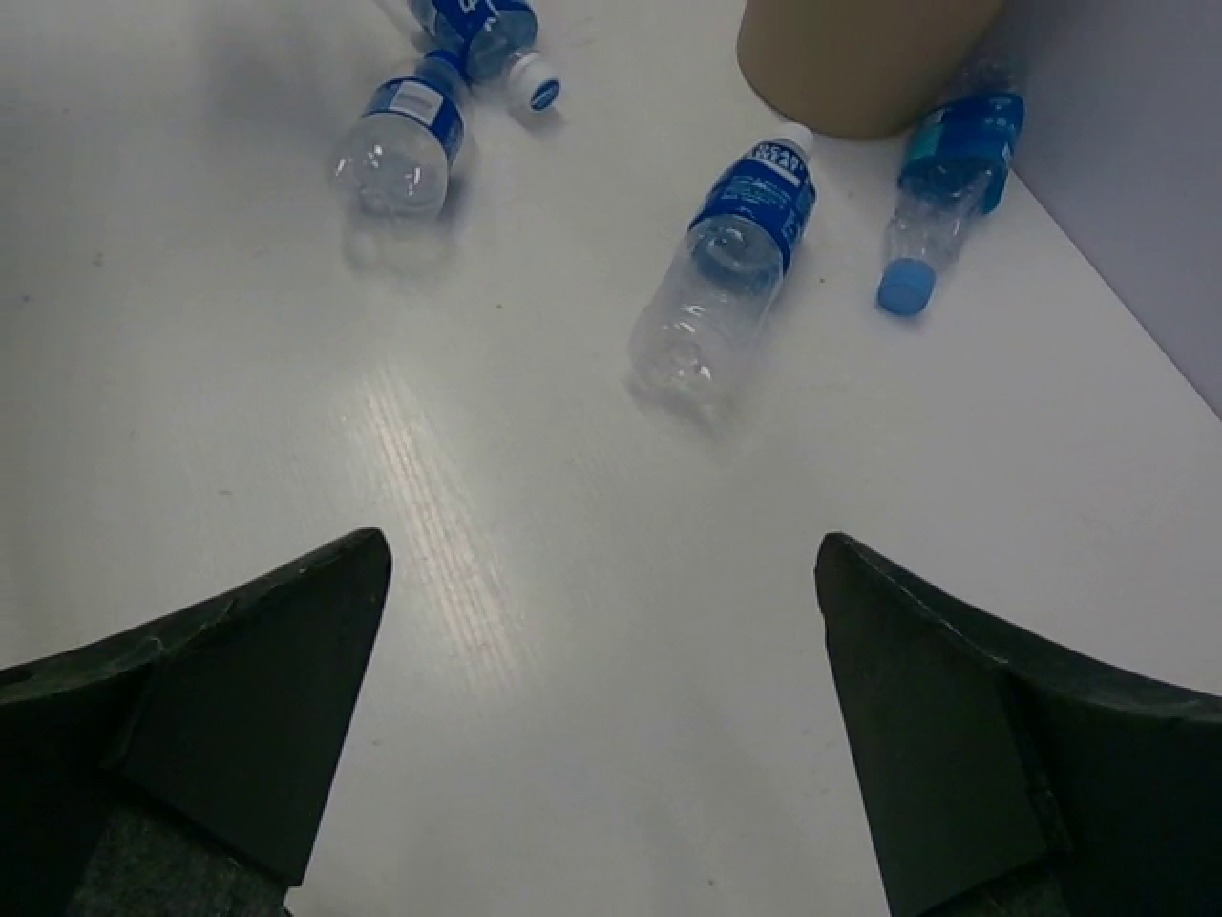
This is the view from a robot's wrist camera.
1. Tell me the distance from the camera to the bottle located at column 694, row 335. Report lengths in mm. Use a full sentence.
From the lens, the bottle located at column 694, row 335 is about 435 mm away.
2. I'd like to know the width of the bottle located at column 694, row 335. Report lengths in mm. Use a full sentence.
To grasp the bottle located at column 694, row 335, the gripper must open about 64 mm.
